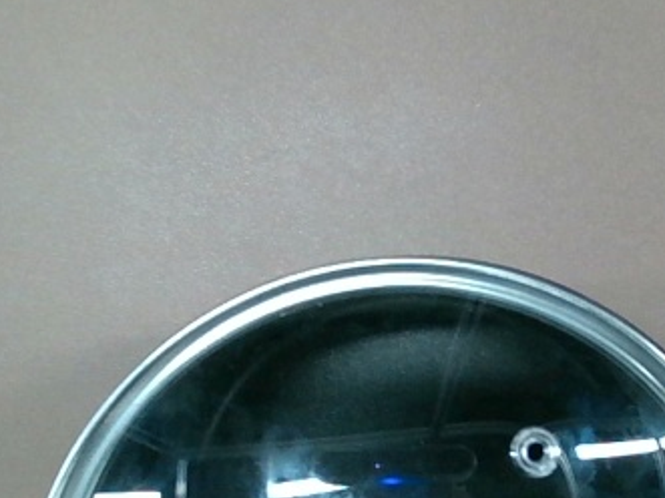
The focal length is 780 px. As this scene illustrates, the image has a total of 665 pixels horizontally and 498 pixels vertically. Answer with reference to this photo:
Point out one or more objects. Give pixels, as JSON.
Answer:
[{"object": "glass lid", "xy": [428, 482]}]

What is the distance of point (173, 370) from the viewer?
0.560ft

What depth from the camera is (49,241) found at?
10.56 inches

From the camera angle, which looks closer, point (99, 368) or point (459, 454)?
point (459, 454)

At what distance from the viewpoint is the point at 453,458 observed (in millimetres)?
169

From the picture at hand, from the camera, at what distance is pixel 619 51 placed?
0.823ft

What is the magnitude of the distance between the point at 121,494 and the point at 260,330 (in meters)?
0.047

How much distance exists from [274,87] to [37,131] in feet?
0.261

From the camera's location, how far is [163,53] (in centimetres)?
26.7

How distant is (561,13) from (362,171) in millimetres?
83

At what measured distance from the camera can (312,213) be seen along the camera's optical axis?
259 millimetres

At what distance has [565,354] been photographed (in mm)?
172

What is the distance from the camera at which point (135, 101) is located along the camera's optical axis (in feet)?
0.876

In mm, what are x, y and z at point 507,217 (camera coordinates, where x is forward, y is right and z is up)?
(253, 57, 10)

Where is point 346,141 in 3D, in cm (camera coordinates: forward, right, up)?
(25.9, 0.5, 3.5)

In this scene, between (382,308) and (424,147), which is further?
(424,147)

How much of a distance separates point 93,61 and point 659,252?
196mm
